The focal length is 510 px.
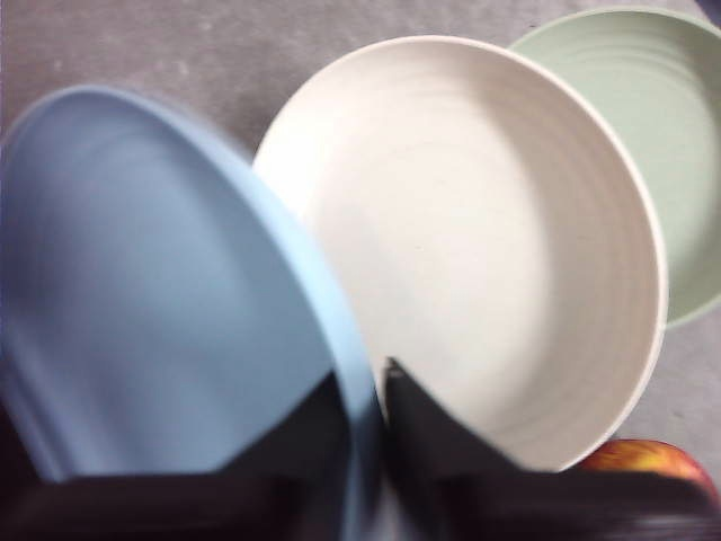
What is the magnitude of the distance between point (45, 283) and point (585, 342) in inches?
8.58

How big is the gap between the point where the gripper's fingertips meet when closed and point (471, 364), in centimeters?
12.1

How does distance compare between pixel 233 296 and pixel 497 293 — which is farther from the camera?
pixel 497 293

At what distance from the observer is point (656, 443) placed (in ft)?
1.080

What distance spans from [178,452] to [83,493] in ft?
0.473

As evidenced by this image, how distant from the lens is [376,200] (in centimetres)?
25.2

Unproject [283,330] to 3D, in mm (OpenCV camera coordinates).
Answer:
(-27, 19, 159)

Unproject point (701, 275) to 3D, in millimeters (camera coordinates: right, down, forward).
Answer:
(199, 3, 308)

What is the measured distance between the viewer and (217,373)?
177 millimetres

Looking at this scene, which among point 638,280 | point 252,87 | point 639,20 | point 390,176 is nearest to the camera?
point 638,280

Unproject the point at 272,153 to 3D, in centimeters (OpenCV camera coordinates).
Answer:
(-4.8, -5.8, 25.5)

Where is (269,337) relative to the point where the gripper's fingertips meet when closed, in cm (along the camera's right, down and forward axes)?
(-3.1, -0.6, 2.9)

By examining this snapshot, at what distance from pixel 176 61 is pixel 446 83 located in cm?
21.7

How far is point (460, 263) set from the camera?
238 millimetres

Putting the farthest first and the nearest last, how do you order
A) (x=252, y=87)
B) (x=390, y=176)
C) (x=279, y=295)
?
(x=252, y=87)
(x=390, y=176)
(x=279, y=295)

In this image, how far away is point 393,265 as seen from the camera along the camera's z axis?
0.255 meters

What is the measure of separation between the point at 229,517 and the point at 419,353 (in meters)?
0.192

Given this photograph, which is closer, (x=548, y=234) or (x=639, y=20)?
(x=548, y=234)

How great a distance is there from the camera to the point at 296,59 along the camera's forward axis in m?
0.387

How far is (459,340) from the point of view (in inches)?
9.62

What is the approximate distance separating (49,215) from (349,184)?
12.9 centimetres

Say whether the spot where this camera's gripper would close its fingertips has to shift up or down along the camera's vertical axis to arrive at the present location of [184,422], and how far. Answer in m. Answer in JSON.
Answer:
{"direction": "down", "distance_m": 0.028}

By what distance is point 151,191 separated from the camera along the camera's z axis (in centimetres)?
17.2

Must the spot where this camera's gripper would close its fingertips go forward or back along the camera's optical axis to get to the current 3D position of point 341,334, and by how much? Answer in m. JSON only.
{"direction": "forward", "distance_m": 0.050}

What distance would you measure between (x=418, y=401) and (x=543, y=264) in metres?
0.132

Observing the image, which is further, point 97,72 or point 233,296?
point 97,72

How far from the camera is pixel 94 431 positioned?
21.2cm
